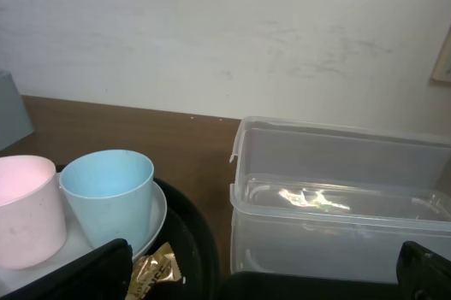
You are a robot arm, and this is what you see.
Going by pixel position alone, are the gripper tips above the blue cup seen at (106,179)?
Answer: nope
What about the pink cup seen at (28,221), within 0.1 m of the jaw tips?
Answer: nope
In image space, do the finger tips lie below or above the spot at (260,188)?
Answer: below
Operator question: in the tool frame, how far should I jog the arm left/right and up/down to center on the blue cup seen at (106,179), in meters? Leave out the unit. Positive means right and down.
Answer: (-0.165, 0.074)
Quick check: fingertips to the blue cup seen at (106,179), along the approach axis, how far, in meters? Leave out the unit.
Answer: 0.179
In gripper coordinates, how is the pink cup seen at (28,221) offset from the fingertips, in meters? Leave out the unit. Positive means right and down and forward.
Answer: (-0.202, 0.081, 0.116)
